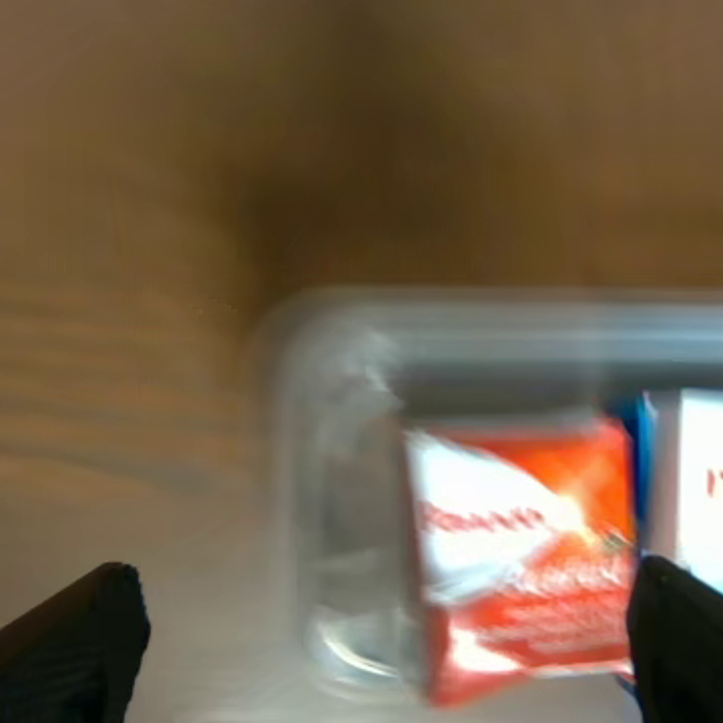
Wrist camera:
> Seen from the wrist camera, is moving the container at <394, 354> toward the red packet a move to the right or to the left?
right
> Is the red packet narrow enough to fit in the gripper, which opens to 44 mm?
No.
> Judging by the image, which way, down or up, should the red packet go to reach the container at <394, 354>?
up
